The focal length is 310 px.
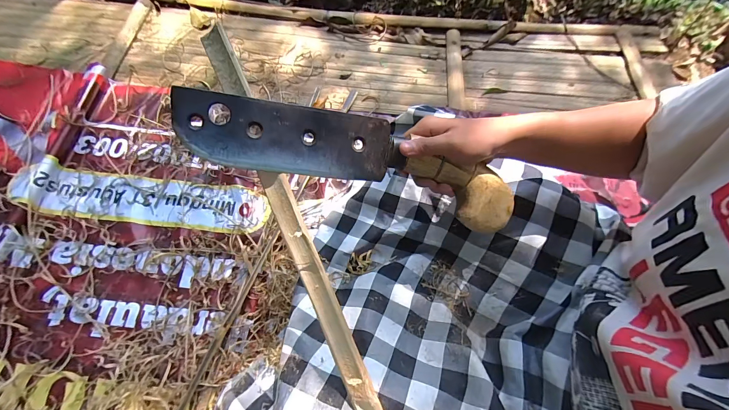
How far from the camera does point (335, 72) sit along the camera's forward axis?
792mm

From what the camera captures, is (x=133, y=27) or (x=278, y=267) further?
(x=133, y=27)

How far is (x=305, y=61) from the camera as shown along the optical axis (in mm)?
801

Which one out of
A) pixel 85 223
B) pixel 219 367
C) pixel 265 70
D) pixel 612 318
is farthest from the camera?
pixel 265 70

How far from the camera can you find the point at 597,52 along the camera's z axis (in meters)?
0.826

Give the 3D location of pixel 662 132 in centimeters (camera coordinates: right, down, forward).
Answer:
(28.0, -6.8, 28.9)

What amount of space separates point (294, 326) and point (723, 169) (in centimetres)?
43.6

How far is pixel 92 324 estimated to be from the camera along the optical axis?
0.522m

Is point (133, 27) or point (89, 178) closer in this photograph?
point (89, 178)

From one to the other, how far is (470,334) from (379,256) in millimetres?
165

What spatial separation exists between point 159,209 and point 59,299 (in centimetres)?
21.1

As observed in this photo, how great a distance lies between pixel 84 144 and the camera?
66.6cm

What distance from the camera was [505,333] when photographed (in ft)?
1.229

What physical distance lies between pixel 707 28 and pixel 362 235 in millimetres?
2208

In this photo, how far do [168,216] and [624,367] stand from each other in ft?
2.280

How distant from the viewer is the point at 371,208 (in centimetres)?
49.2

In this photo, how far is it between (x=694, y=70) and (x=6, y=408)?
8.301 feet

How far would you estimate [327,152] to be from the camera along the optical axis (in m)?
0.324

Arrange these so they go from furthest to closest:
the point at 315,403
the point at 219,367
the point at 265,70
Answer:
the point at 265,70 → the point at 219,367 → the point at 315,403

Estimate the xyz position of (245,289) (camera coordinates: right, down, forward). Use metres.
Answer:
(-0.202, 0.144, 0.522)

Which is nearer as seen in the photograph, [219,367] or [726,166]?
[726,166]

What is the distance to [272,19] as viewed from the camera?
0.869 metres

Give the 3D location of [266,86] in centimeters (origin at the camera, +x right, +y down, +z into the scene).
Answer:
(-24.3, -29.2, 76.1)
